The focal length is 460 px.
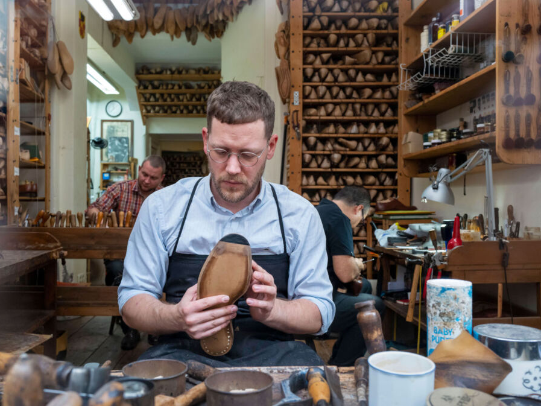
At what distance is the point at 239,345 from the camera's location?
141cm

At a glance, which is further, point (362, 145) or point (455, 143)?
point (362, 145)

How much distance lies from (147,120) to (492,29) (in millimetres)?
8019

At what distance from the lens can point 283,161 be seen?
5.94m

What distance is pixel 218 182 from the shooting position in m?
1.47

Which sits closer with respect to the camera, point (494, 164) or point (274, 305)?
point (274, 305)

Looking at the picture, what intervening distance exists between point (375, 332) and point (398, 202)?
3767 millimetres

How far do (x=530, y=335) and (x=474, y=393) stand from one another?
20cm

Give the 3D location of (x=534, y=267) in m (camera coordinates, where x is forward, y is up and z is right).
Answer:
(2.75, -0.38, 1.54)

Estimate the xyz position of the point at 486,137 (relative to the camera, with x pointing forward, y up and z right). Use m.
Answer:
(3.07, 0.43, 1.41)

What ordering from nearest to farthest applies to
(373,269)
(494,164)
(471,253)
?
(471,253)
(494,164)
(373,269)

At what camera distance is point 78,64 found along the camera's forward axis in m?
5.69

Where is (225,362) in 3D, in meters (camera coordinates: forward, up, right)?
(1.26, -0.44, -0.13)

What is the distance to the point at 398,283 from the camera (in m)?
3.71

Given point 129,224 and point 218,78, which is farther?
point 218,78

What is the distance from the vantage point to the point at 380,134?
16.8 feet

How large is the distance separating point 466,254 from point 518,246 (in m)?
0.34

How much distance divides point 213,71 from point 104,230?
22.1ft

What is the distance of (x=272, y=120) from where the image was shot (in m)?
1.51

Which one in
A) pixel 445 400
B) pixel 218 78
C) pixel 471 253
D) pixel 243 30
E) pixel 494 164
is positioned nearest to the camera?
pixel 445 400

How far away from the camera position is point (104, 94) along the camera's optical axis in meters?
10.2

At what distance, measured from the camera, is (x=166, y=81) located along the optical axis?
31.3 ft

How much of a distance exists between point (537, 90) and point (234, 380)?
9.32 ft
